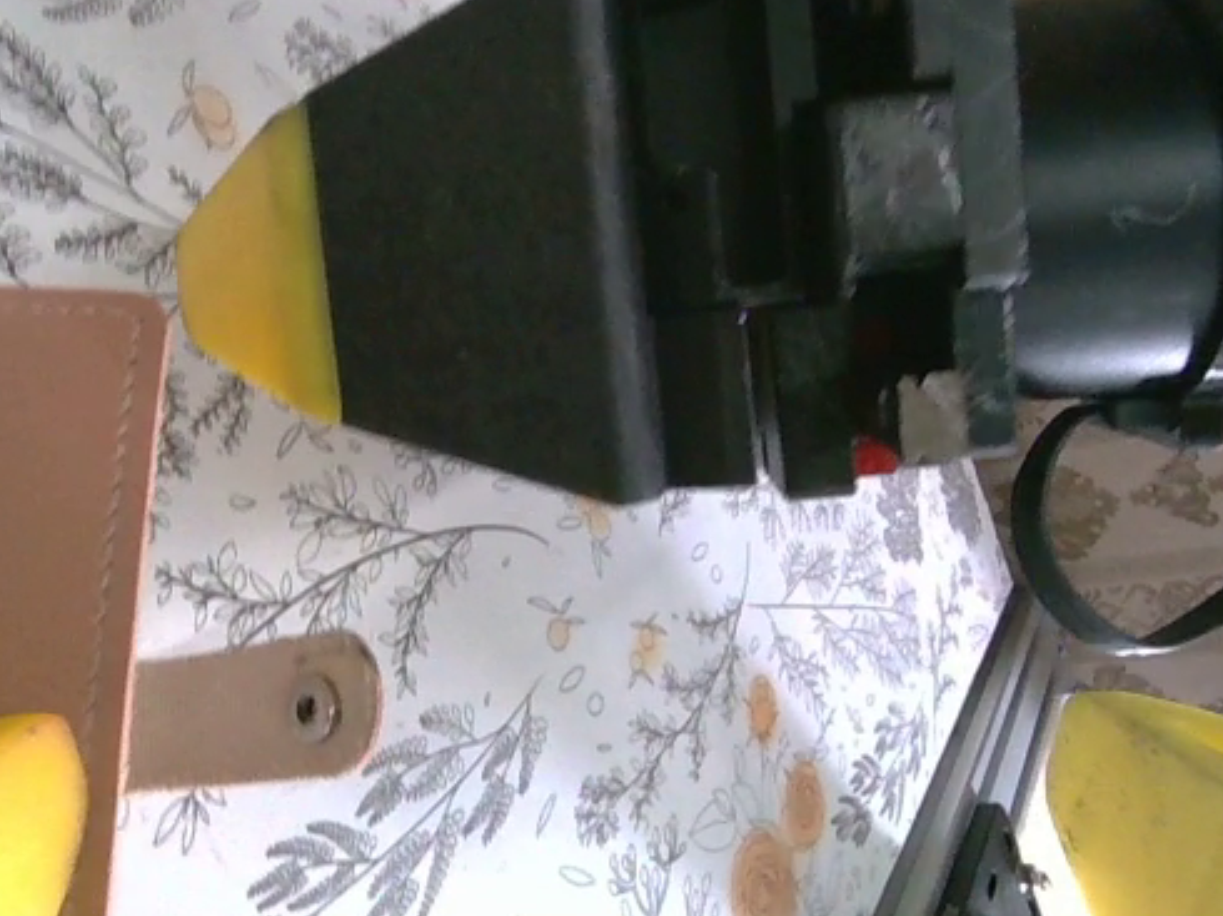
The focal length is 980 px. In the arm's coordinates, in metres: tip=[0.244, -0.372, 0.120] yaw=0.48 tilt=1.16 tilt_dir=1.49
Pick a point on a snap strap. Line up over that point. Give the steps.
Snap strap: pixel (250, 715)
Where the gripper would land: (66, 790)
Offset right in the picture ≈ 0.013 m
Offset up in the picture ≈ 0.010 m
Picture right, in the arm's axes = (cos(yaw), sin(yaw)) = (cos(0.48), sin(0.48)) = (0.887, 0.462)
Picture up, in the arm's axes = (-sin(yaw), cos(yaw)) = (-0.462, 0.887)
Move = offset right * picture right + offset up * picture up = 0.013 * (0.887, 0.462) + 0.010 * (-0.462, 0.887) = (0.007, 0.015) m
Target = tip + move = (0.244, -0.372) + (0.007, 0.015) = (0.251, -0.357) m
Distance to move = sqrt(0.007^2 + 0.015^2) = 0.017 m
Already lined up (within 0.02 m)? 0.017 < 0.02, so yes
